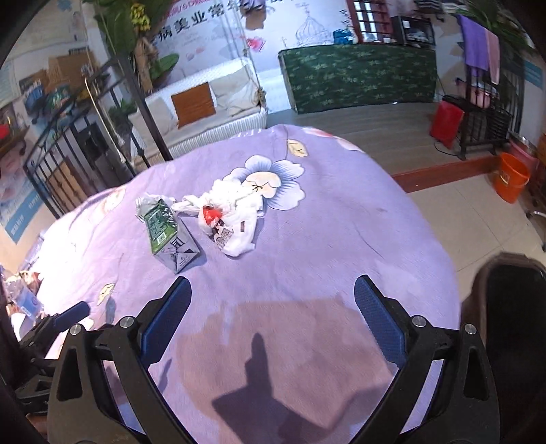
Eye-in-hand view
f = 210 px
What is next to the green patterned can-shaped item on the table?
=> A crumpled white cloth or tissue with a red patch is next to it.
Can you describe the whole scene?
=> A table covered in a light purple cloth with a flower print fills the middle of the view, with a green patterned item and something white and crumpled on it. Black gripper parts show along the lower edge. Behind the table are a cushioned white seat, black metal railings, a tiled floor and an orange bucket on the right.
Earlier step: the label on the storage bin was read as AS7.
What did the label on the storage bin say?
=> The storage bin's label said AS7.
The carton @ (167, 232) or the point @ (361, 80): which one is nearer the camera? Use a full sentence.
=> Measured from the camera, the closer of the carton @ (167, 232) and the point @ (361, 80) is the carton.
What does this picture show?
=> A robot's dark gripper reaches over a table with a light purple cloth, where a green patterned can-shaped item and a crumpled white cloth or tissue are lying.
